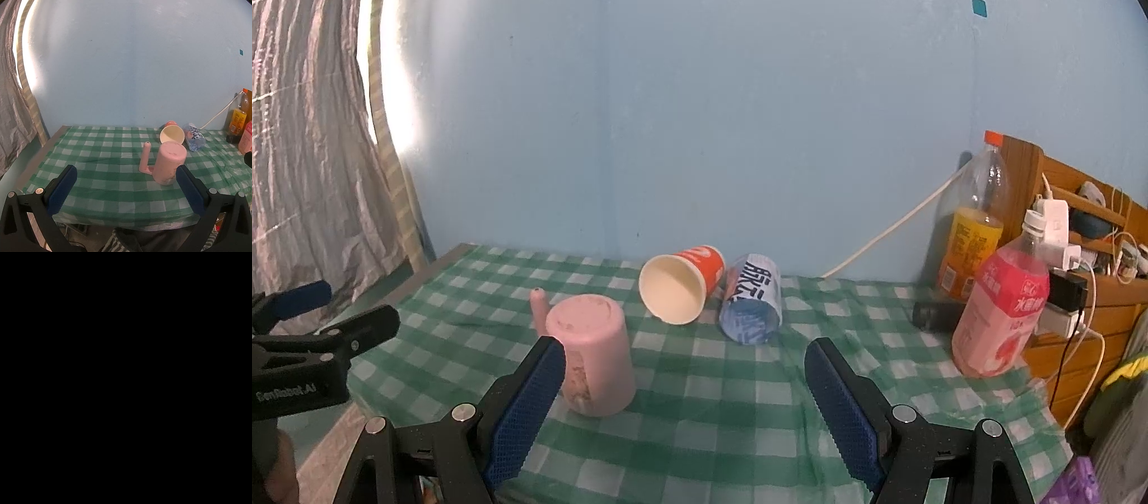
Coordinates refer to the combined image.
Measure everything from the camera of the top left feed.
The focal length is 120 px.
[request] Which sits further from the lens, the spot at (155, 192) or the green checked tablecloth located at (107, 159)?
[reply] The green checked tablecloth located at (107, 159)
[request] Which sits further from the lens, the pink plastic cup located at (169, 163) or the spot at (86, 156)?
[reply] The spot at (86, 156)
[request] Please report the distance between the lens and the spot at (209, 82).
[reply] 42.1 centimetres
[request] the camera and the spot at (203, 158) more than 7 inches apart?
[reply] Yes
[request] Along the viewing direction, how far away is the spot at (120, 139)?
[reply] 45.7 centimetres
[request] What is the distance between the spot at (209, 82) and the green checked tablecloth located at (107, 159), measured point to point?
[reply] 54.0 centimetres
